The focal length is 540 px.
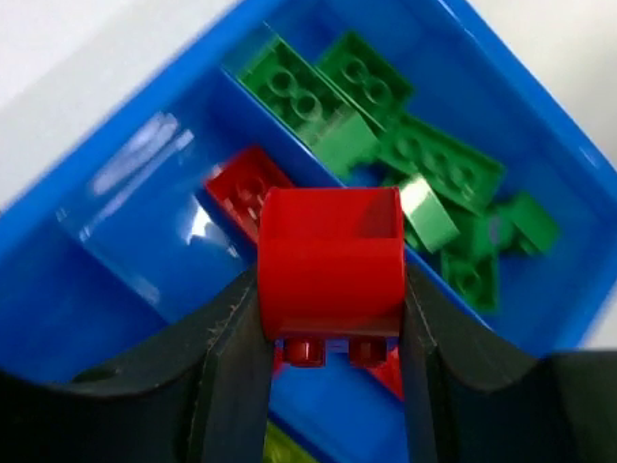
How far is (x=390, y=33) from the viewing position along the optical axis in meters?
0.240

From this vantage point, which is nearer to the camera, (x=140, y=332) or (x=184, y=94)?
(x=184, y=94)

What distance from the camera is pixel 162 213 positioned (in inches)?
9.92

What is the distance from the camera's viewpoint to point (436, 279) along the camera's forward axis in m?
0.236

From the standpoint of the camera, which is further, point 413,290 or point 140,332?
point 140,332

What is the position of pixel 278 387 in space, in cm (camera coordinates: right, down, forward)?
(-1.4, 7.4, 26.1)

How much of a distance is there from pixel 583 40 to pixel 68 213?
1.064 ft

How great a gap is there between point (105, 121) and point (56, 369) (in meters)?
0.119

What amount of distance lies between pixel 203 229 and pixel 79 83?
0.284 ft

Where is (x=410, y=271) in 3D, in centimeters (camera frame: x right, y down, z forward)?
(2.5, 1.0, 13.1)

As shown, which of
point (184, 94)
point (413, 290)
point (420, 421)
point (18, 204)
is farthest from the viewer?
point (184, 94)

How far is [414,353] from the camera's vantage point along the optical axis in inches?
3.82

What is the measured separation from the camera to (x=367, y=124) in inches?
10.11

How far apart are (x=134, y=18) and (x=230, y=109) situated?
78mm

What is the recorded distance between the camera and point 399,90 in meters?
0.254

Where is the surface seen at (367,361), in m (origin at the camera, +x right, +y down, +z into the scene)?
(0.014, 0.031, 0.129)

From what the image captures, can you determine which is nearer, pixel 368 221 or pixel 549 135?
pixel 368 221

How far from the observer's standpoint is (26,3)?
0.808 feet

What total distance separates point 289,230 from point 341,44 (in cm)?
15.4

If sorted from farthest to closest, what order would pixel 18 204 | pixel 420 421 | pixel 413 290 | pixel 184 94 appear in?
pixel 184 94 → pixel 18 204 → pixel 413 290 → pixel 420 421

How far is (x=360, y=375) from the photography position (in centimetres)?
27.2

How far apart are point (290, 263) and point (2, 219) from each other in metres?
0.097

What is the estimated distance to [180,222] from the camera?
25.4cm
